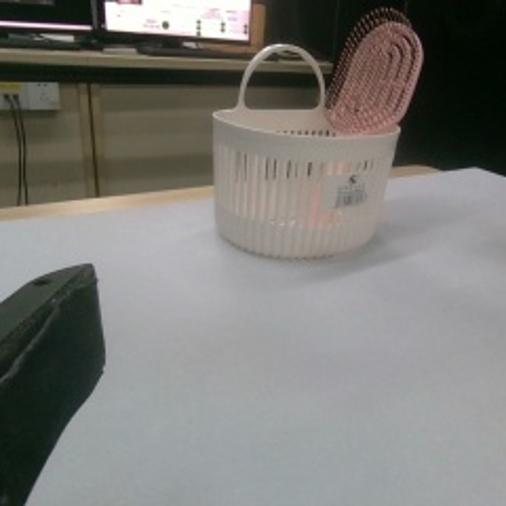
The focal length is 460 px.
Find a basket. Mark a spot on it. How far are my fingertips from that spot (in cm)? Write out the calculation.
Where the fingertips would meet: at (306, 283), depth ≈ 11.4 cm
Basket: at (300, 176), depth ≈ 33.0 cm
Ahead = object depth − fingertip depth = 33.0 − 11.4 = 21.6 cm
Right of the fingertips ≈ 1.4 cm
Down from the fingertips ≈ -6.3 cm
Straight-line distance = √(ahead² + right² + down²) = √(21.6² + 1.4² + (-6.3)²) = 22.5 cm
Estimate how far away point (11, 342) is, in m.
0.063
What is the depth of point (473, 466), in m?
0.199
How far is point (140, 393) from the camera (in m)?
0.224
